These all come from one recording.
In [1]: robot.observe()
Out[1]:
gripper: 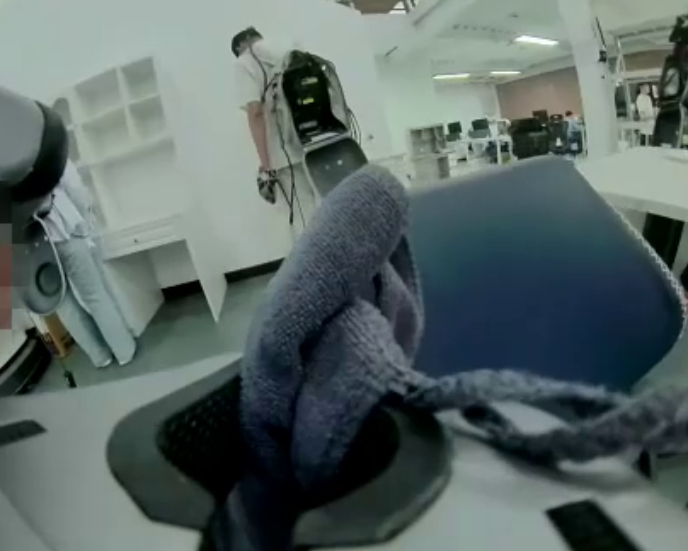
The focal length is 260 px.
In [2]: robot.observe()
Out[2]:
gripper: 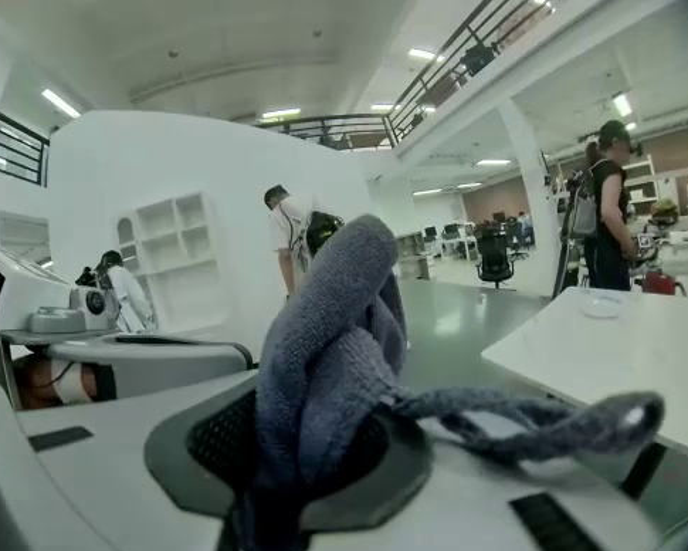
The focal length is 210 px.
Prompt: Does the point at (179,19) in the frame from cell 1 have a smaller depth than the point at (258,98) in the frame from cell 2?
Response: yes

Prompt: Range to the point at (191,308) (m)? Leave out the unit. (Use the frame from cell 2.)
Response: 1.631

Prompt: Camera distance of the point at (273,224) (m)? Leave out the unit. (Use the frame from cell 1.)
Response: 1.926

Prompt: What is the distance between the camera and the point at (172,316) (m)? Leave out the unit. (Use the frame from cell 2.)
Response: 1.549

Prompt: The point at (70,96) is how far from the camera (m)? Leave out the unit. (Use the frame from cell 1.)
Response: 0.900

